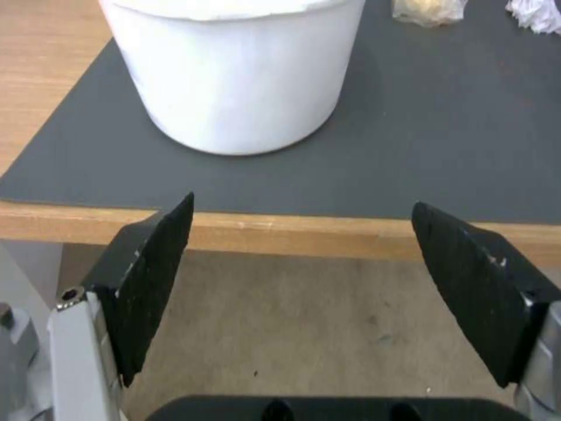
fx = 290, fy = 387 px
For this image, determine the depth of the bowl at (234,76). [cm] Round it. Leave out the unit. 17
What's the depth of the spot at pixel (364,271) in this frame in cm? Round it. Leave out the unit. 113
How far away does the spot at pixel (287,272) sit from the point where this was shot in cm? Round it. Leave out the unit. 112
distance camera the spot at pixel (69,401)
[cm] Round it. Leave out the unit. 6
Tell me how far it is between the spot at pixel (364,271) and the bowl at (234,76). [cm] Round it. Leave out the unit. 105
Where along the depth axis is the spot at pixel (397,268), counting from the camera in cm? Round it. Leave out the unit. 113
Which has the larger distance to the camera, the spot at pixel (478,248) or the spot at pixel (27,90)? spot at pixel (27,90)
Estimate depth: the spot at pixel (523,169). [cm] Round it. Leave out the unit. 22
